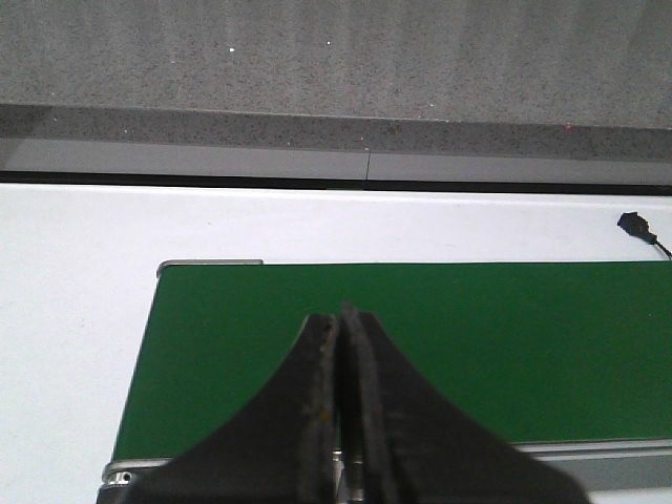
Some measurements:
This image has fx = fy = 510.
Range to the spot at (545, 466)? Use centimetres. roughly 6.2 cm
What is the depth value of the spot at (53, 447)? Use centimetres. roughly 35.6 cm
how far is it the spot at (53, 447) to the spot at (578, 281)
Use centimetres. roughly 40.3 cm
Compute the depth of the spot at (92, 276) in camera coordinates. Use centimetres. roughly 47.4 cm
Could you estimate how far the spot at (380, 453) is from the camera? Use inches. roughly 2.7 in
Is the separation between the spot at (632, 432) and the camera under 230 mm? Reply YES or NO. NO
